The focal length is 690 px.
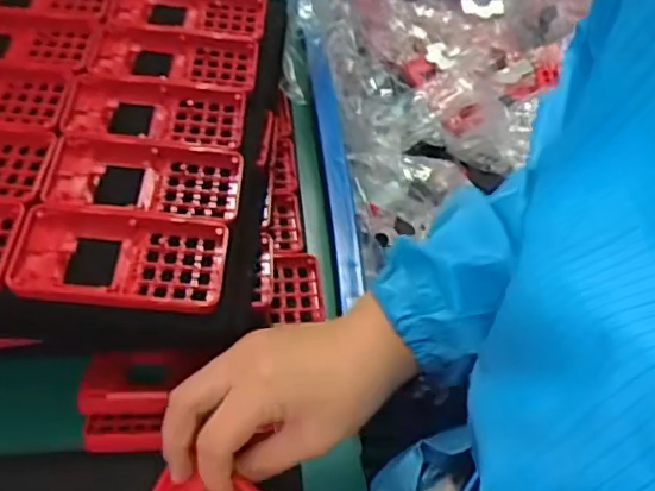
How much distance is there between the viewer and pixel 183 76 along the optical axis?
1.746 ft

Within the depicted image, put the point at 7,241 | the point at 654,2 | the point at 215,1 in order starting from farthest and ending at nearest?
the point at 215,1, the point at 7,241, the point at 654,2

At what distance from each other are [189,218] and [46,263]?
9.0 centimetres

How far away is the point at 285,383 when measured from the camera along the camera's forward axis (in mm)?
341

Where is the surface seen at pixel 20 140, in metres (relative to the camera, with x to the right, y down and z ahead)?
(-0.208, -0.071, 0.468)

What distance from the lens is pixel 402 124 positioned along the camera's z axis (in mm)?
755

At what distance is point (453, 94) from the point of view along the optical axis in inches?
29.10

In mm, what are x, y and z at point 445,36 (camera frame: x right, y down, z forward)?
(146, -260, 856)

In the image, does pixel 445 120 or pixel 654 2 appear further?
pixel 445 120

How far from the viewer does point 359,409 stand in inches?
14.28

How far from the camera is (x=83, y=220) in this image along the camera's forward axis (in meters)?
0.434

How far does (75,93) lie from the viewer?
502 millimetres

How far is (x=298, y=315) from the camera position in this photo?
0.513m

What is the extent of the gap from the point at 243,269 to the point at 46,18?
0.876 ft

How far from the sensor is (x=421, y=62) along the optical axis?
0.833 meters

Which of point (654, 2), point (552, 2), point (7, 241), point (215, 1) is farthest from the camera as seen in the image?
point (552, 2)

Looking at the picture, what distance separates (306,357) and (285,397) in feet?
0.079

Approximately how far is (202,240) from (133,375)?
137 millimetres

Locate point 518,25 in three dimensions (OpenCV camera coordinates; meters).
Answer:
(0.246, -0.282, 0.884)

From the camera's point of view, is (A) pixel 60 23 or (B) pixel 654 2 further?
(A) pixel 60 23

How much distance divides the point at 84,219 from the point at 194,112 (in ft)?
0.399

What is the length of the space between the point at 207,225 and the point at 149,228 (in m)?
0.036

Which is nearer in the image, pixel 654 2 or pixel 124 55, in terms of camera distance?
pixel 654 2
